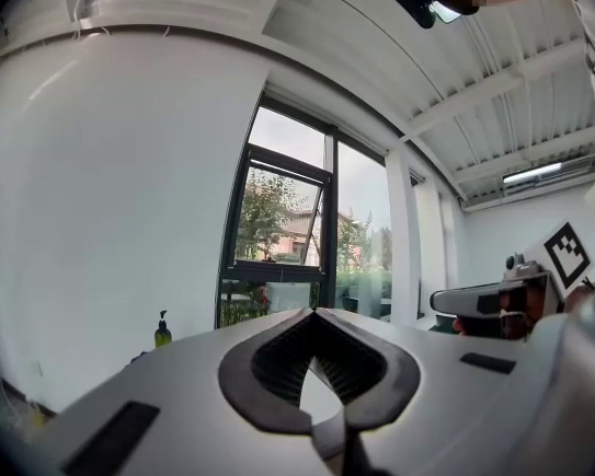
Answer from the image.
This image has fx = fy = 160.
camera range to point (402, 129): 147.2 centimeters
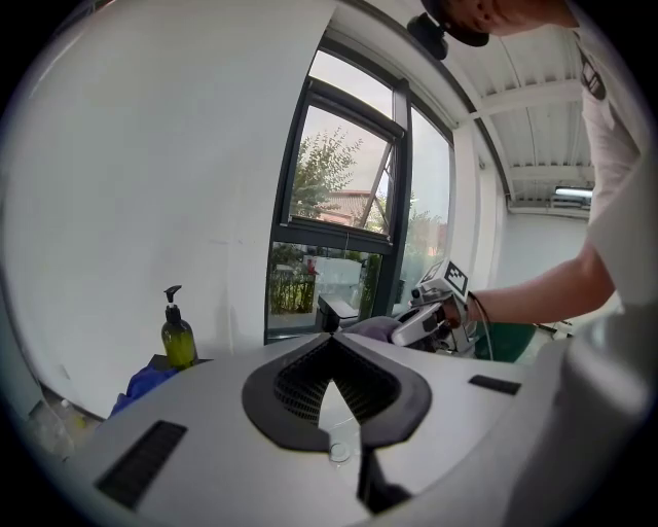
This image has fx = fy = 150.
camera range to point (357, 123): 77.9 centimeters
